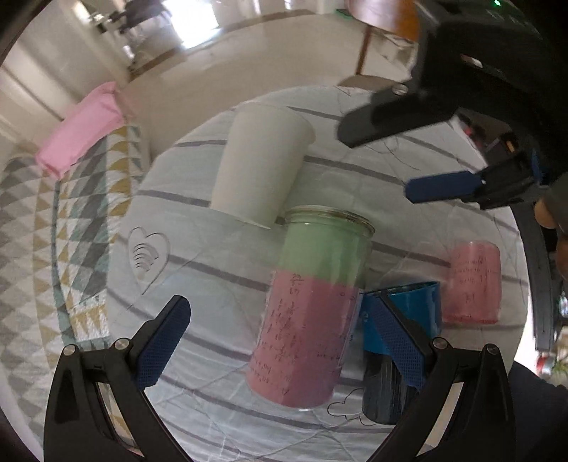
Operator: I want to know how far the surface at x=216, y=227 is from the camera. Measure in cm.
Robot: 19.8
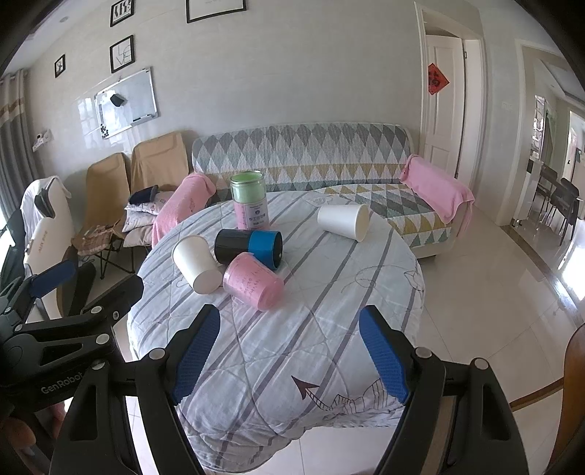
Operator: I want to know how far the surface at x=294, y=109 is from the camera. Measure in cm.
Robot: 137.8
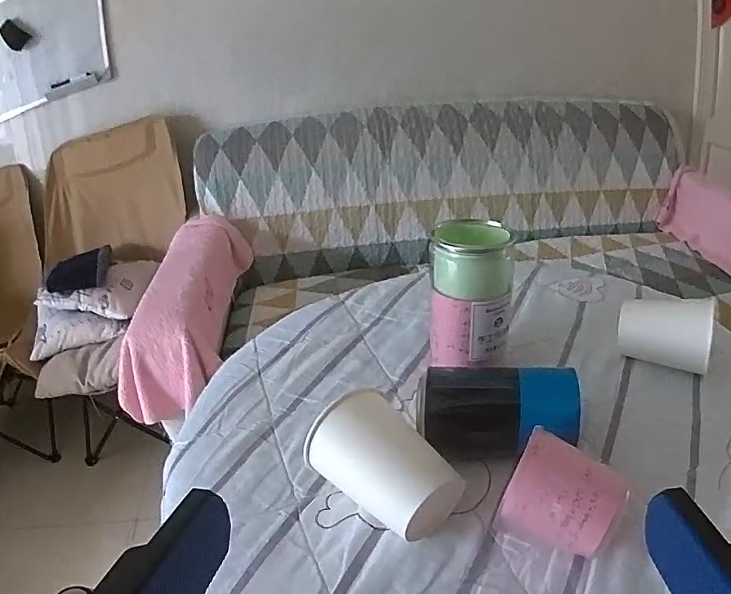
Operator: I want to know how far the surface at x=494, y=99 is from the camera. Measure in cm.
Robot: 154.6
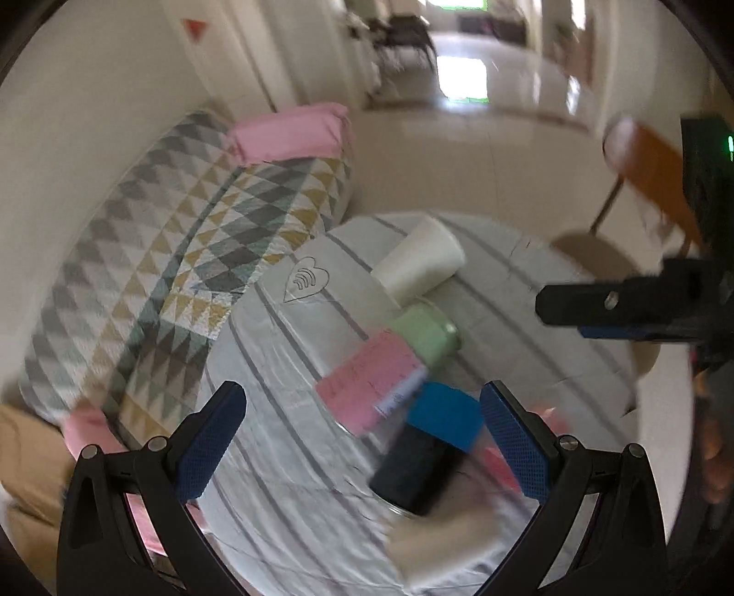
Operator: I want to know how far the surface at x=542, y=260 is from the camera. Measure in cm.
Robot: 30.5
